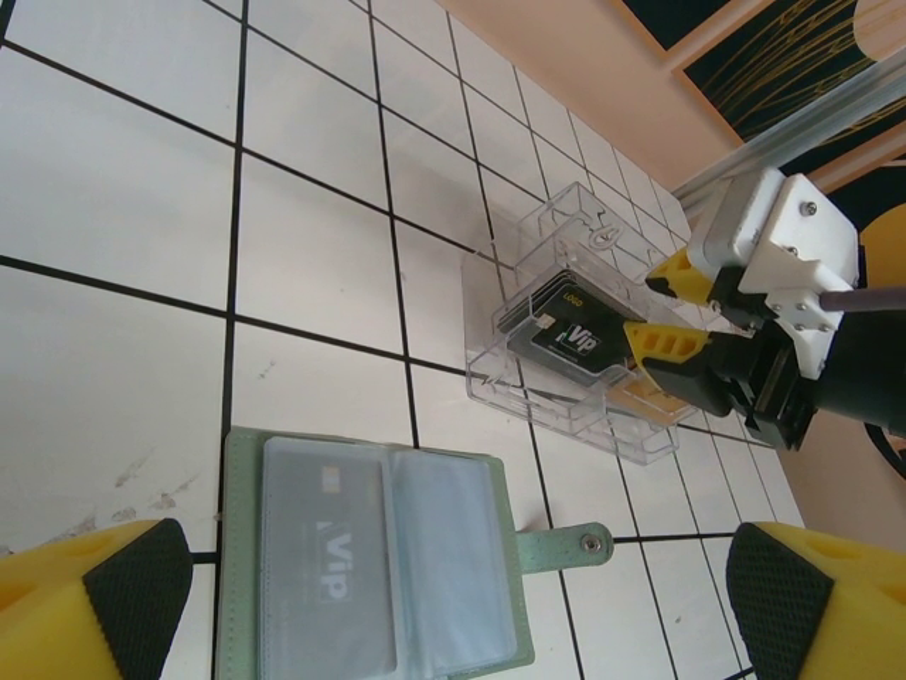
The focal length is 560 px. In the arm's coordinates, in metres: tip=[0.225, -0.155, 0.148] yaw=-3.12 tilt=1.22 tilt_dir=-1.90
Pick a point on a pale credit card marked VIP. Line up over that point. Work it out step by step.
Pale credit card marked VIP: pixel (323, 560)
Going straight down, the gripper lands at: (154, 632)
Gap right in the image: about 0.053 m
Gap up in the image: about 0.031 m
Image right, in the arm's axes = (cos(yaw), sin(yaw)) = (cos(-3.12), sin(-3.12)) = (-1.000, -0.022)
Image up, in the arm's axes = (-sin(yaw), cos(yaw)) = (0.022, -1.000)
Move = gap right * image right + gap up * image up = 0.053 * (-1.000, -0.022) + 0.031 * (0.022, -1.000) = (-0.052, -0.032) m
Goal = tip + move = (0.225, -0.155) + (-0.052, -0.032) = (0.173, -0.187) m
Length of the move = sqrt((-0.052)^2 + (-0.032)^2) = 0.061 m
Lined up before the move (within 0.02 m)? 0.061 >= 0.02, so no
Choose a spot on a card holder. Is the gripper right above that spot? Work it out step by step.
Card holder: pixel (371, 568)
Going straight down, the gripper lands at: (154, 632)
Gap right in the image: about 0.075 m
Gap up in the image: about 0.030 m
Image right, in the arm's axes = (cos(yaw), sin(yaw)) = (cos(-3.12), sin(-3.12)) = (-1.000, -0.022)
Image up, in the arm's axes = (-sin(yaw), cos(yaw)) = (0.022, -1.000)
Move = gap right * image right + gap up * image up = 0.075 * (-1.000, -0.022) + 0.030 * (0.022, -1.000) = (-0.074, -0.032) m
Goal = tip + move = (0.225, -0.155) + (-0.074, -0.032) = (0.151, -0.187) m
Length of the move = sqrt((-0.074)^2 + (-0.032)^2) = 0.081 m
Lined up (within 0.02 m)? 0.081 >= 0.02, so no
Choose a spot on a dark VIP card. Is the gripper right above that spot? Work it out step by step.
Dark VIP card: pixel (574, 339)
Going straight down, the gripper lands at: (154, 632)
Gap right in the image: about 0.180 m
Gap up in the image: about 0.175 m
Image right, in the arm's axes = (cos(yaw), sin(yaw)) = (cos(-3.12), sin(-3.12)) = (-1.000, -0.022)
Image up, in the arm's axes = (-sin(yaw), cos(yaw)) = (0.022, -1.000)
Move = gap right * image right + gap up * image up = 0.180 * (-1.000, -0.022) + 0.175 * (0.022, -1.000) = (-0.176, -0.179) m
Goal = tip + move = (0.225, -0.155) + (-0.176, -0.179) = (0.049, -0.334) m
Length of the move = sqrt((-0.176)^2 + (-0.179)^2) = 0.251 m
Lined up (within 0.02 m)? 0.251 >= 0.02, so no
